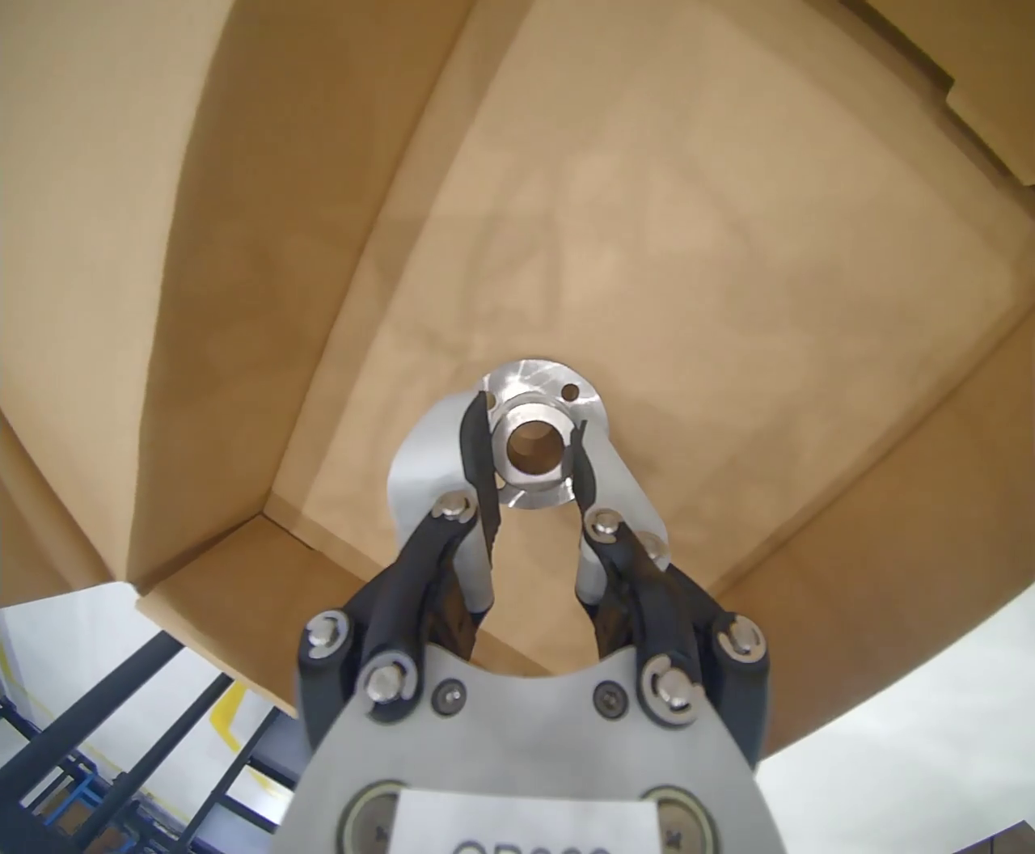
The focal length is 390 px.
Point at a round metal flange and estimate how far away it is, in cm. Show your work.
Position in the image: (547, 392)
Edge pixels: (536, 359), (560, 504)
Size in pixels = √((560 - 536)² + (504 - 359)²) = 147 px
Physical size ≈ 5.2 cm
Distance = focal length · physical size / size in pixels = 390 · 5.2 / 147 = 13.8 cm
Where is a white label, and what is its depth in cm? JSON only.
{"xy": [433, 822], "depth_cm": 4.7}
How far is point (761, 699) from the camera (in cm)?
6.3
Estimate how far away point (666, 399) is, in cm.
13.8
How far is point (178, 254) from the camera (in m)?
0.083
